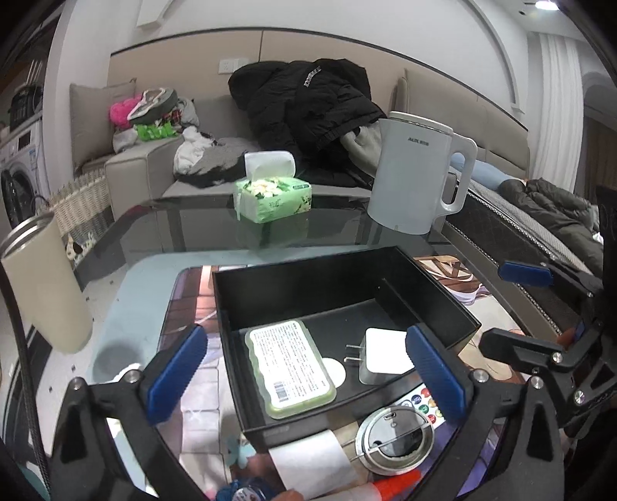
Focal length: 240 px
Q1. what depth is point column 331, row 257 at
A1. About 20.4 cm

Q2. Find how much deeper point column 462, row 115 is than point column 205, row 179 in this image.
A2. About 39.4 cm

Q3. What depth does the camera see point column 153, row 139 at?
A3. About 82.9 cm

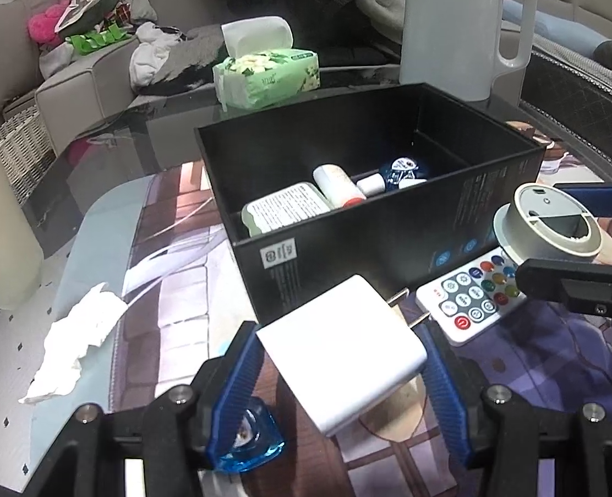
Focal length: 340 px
Q4. what depth is point column 531, row 269 at
A4. About 11.0 cm

Q5. Find how much deeper point column 165, row 75 is than point column 570, row 299 in this image.
A5. About 76.1 cm

Q6. What depth does the camera see point column 573, row 395 at?
A6. About 11.8 cm

